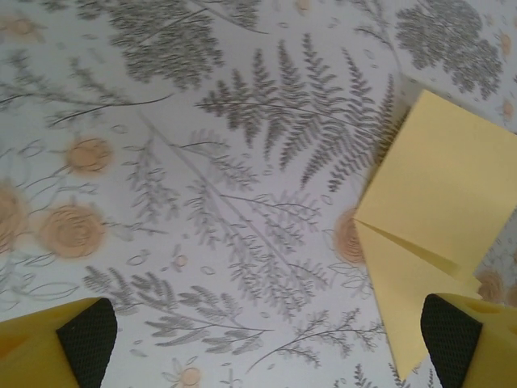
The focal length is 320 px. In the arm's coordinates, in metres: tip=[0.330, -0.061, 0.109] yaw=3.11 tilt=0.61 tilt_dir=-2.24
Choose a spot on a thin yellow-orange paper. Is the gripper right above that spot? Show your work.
Thin yellow-orange paper: at (439, 201)
Going straight down, the gripper lands at: (202, 258)
Gap right in the image ≈ 0.158 m
Gap up in the image ≈ 0.031 m
Image right, in the arm's axes = (cos(yaw), sin(yaw)) = (cos(3.11), sin(3.11)) = (-1.000, 0.032)
Image up, in the arm's axes = (-sin(yaw), cos(yaw)) = (-0.032, -1.000)
Move = gap right * image right + gap up * image up = 0.158 * (-1.000, 0.032) + 0.031 * (-0.032, -1.000) = (-0.159, -0.026) m
Goal = tip + move = (0.330, -0.061) + (-0.159, -0.026) = (0.171, -0.087) m
Distance to move = sqrt((-0.159)^2 + (-0.026)^2) = 0.161 m
Lined up (within 0.02 m)? 0.161 >= 0.02, so no
